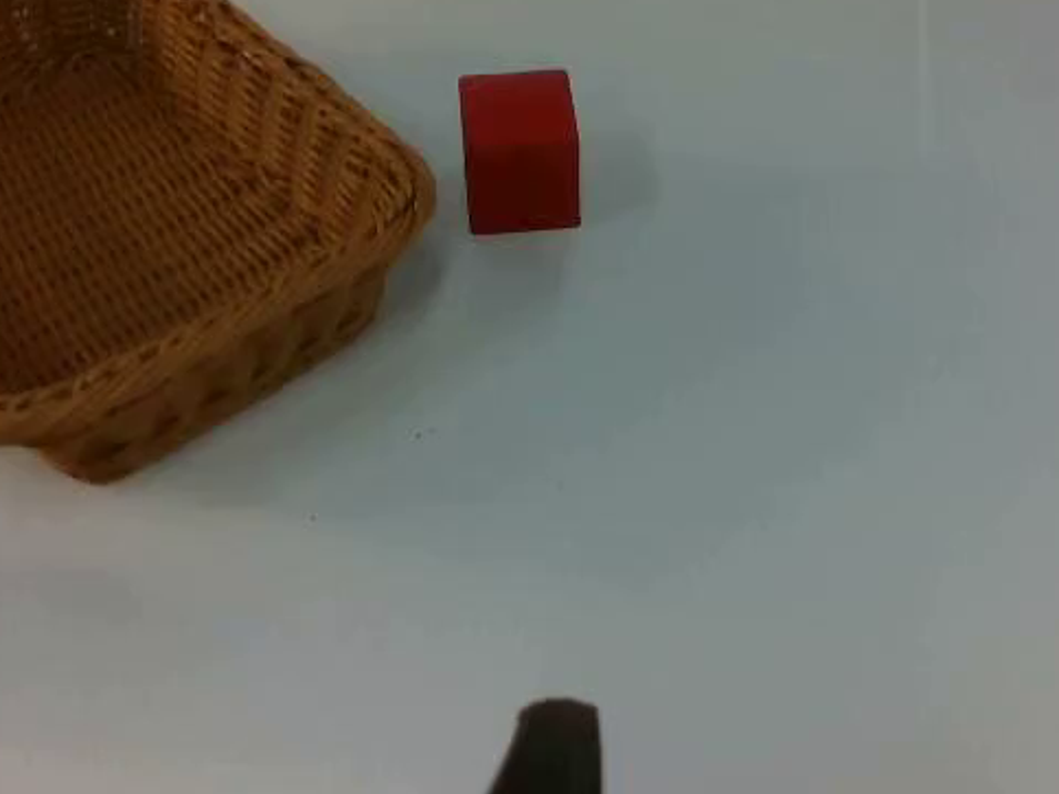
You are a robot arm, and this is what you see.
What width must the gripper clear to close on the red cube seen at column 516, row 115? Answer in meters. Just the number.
0.046
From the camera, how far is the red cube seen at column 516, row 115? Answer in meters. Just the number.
0.559
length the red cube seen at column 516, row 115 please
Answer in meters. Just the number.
0.067
